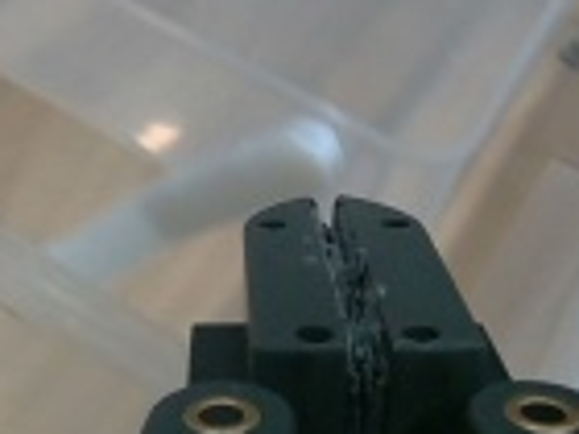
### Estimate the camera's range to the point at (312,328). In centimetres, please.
8.8 cm.

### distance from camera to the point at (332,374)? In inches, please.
3.3 in.

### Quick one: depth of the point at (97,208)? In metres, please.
0.288 m.

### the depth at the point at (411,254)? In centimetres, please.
10.6 cm.

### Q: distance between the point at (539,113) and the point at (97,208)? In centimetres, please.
18.0 cm.

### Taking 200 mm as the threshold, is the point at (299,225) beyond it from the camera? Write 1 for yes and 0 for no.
0

